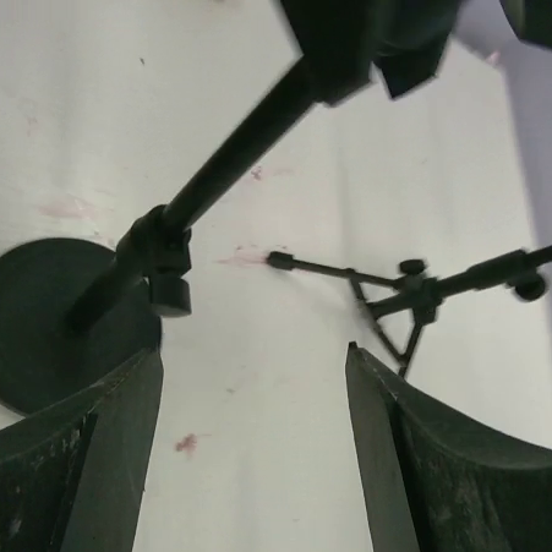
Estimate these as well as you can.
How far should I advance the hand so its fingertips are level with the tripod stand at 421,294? 15.4 centimetres.
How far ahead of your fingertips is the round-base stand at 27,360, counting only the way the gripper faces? 6.8 centimetres.
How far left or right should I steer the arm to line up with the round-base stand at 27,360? Left 13.4 centimetres.
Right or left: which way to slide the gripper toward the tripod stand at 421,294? Right.
